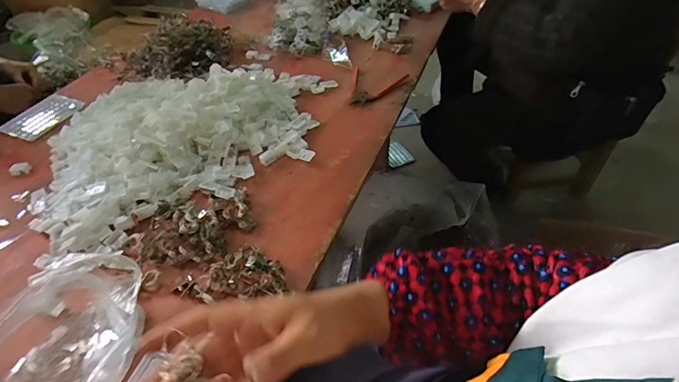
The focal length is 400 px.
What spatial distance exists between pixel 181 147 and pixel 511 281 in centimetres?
52.8

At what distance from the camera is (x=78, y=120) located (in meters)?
0.692

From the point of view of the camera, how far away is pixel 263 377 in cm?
24.5

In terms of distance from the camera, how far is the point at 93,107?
71.0 centimetres

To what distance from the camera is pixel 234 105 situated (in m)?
0.689

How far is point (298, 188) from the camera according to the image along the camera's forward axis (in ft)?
2.018

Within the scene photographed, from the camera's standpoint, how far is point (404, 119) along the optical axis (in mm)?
1652

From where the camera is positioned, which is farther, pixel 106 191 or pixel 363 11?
pixel 363 11

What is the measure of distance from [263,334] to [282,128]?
47.1 cm

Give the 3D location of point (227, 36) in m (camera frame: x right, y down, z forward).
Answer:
(-0.264, -0.363, 0.940)

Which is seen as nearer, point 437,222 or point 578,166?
point 437,222

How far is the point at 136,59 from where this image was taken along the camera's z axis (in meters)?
0.888

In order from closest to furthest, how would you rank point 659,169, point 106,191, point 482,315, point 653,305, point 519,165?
point 653,305
point 482,315
point 106,191
point 519,165
point 659,169

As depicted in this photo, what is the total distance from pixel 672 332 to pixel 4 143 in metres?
0.966

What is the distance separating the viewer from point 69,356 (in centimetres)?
45.1

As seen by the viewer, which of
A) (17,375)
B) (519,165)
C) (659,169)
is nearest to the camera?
(17,375)

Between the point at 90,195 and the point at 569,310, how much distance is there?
2.027 ft

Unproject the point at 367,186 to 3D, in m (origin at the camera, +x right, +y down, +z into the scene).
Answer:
(0.094, -0.014, 1.336)

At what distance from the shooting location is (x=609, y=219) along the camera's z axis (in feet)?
4.372

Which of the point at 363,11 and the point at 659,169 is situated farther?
the point at 659,169

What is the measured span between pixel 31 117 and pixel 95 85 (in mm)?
199

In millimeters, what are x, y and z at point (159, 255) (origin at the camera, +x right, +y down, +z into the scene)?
(-244, 87, 539)
